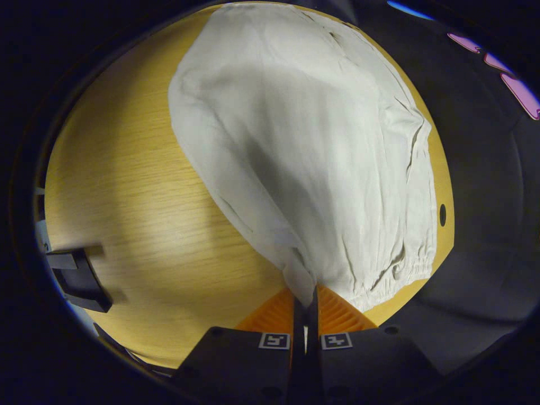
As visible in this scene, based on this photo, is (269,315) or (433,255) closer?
(269,315)

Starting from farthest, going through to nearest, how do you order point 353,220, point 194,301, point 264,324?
1. point 353,220
2. point 194,301
3. point 264,324

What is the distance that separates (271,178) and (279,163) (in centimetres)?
1.4

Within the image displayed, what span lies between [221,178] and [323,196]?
0.267 ft

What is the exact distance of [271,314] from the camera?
86 mm

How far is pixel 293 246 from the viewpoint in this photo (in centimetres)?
12.9

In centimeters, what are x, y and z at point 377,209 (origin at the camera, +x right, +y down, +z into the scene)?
(10.7, 0.8, 15.8)

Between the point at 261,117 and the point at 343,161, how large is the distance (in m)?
0.09

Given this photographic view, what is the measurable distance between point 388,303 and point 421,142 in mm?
308

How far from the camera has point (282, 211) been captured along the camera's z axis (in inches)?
5.19

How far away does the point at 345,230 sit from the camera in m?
0.15

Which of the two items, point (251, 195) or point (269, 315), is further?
point (251, 195)

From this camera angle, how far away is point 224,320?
0.372ft

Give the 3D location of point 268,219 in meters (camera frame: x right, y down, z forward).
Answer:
(-0.001, 0.014, 0.127)

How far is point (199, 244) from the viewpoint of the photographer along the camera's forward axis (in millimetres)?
118

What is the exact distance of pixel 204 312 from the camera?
11.0 cm

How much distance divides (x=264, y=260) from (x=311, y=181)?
3.15 inches

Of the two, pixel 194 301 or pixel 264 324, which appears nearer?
pixel 264 324

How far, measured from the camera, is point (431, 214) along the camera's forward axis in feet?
0.68

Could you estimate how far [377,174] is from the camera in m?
0.16

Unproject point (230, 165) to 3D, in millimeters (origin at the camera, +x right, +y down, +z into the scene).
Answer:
(-29, -30, 124)

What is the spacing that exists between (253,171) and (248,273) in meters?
0.09

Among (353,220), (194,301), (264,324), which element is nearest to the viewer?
(264,324)
